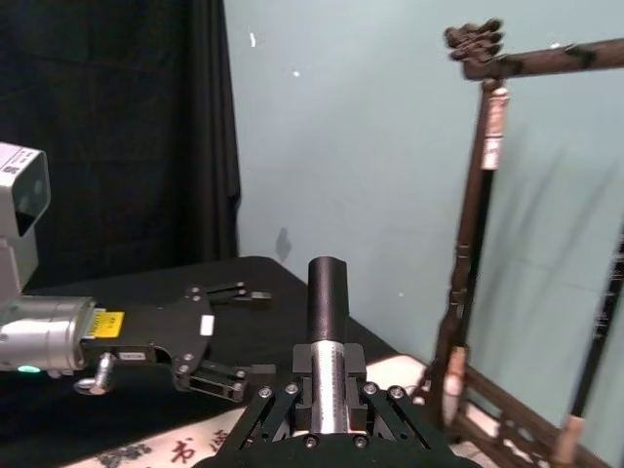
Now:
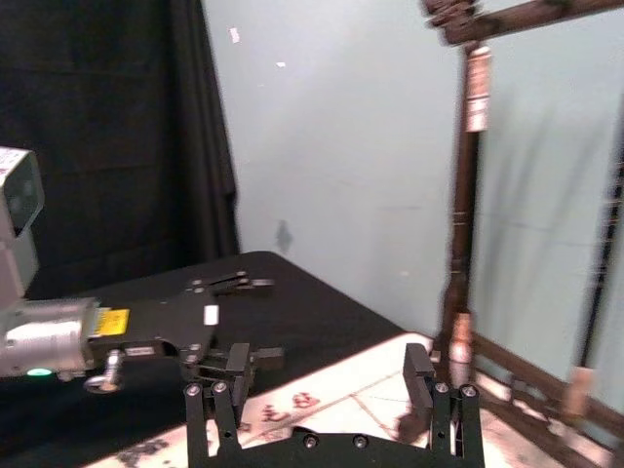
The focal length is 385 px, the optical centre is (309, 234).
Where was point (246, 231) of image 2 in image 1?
[245, 234]
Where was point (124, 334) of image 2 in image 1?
[117, 338]
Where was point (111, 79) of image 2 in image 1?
[126, 72]
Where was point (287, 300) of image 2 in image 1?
[281, 310]
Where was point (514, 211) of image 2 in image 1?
[517, 246]
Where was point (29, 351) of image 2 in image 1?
[22, 347]
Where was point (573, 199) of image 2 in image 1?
[578, 241]
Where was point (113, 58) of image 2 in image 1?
[129, 52]
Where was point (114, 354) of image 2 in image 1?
[106, 357]
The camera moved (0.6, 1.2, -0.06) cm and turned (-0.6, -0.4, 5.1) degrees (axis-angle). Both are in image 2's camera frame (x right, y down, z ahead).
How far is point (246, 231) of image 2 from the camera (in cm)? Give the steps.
Same point in image 1: (245, 234)
Lens distortion: small
Without the rotation = (245, 234) rotated by (0.6, 0.4, -5.1) degrees = (248, 236)
Parallax in y = 236 − 231 = 5 px, too small to triangulate
Depth ≈ 100.5 cm
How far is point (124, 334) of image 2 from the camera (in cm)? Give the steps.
Same point in image 1: (117, 338)
Lens distortion: small
Without the rotation = (117, 338) rotated by (0.6, 0.4, -5.1) degrees = (131, 350)
Parallax in y = 350 − 334 = 16 px
Pixels from centre = 350 − 234 = 116 px
Depth = (focal length × move down − pixels from centre × move ahead) / parallax = (385 × 1.2 − 116 × (-0.06)) / 16 = (462 − (-6.96)) / 16 = 468.96 / 16 = 29.3 cm
